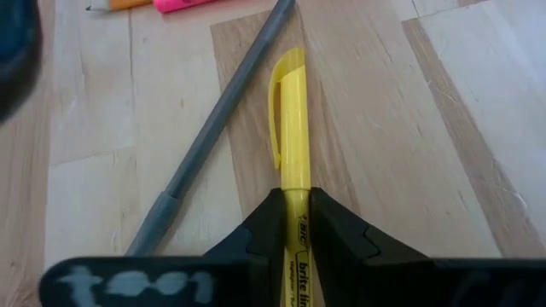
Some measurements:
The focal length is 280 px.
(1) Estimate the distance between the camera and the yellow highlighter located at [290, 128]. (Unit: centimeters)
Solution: 10.1 centimetres
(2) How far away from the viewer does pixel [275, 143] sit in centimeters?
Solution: 10.5 centimetres
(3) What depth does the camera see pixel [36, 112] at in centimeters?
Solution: 11.1 centimetres
